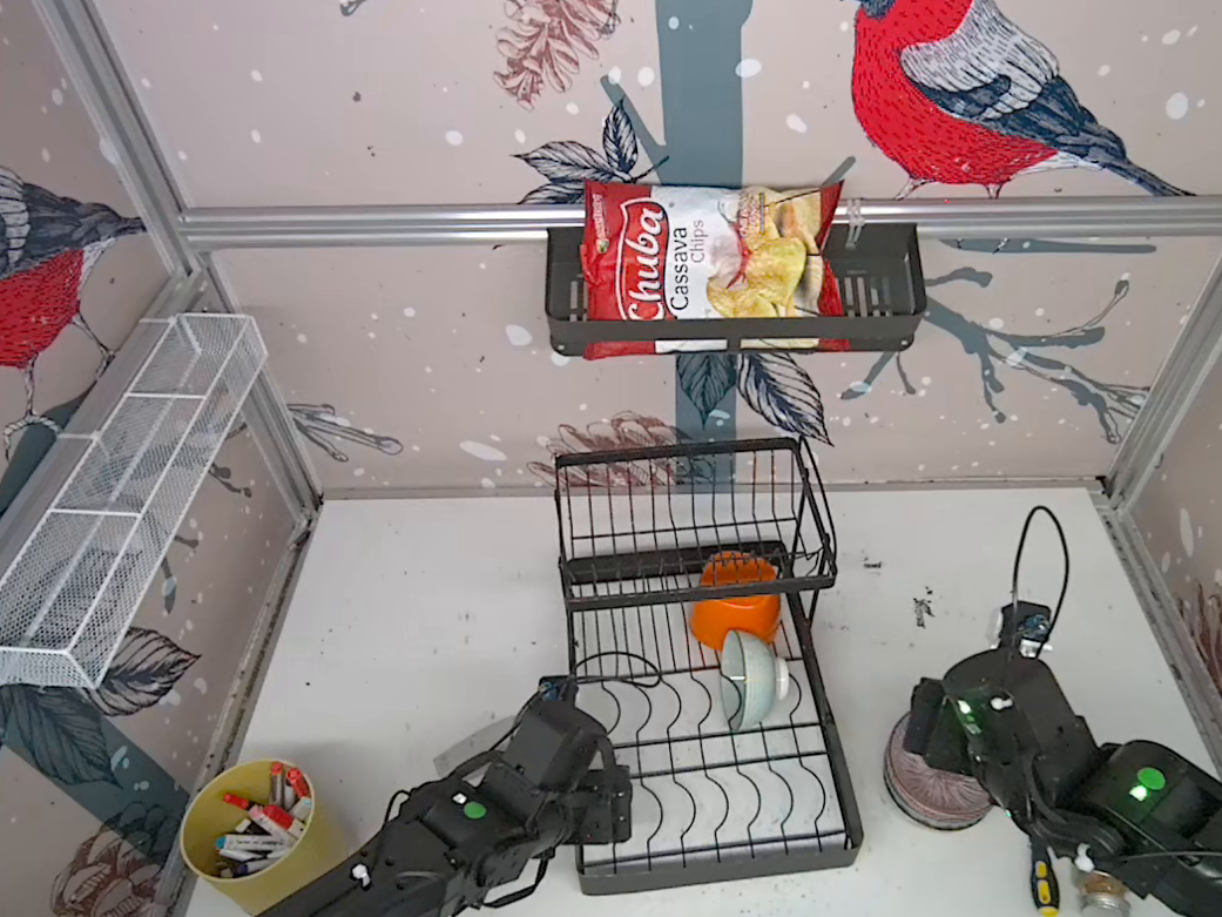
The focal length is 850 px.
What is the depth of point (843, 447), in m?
1.233
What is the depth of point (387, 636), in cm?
107.5
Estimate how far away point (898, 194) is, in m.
0.959
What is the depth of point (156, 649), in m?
0.937
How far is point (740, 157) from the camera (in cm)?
93.0
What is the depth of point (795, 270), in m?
0.887
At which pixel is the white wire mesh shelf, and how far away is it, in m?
(161, 420), 0.874 m
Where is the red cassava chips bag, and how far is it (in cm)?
(648, 250), 88.7 cm
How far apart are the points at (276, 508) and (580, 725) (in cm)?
77.2
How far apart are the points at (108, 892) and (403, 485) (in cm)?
63.2
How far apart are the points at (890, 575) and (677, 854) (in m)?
0.479
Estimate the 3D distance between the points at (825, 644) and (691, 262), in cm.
48.6
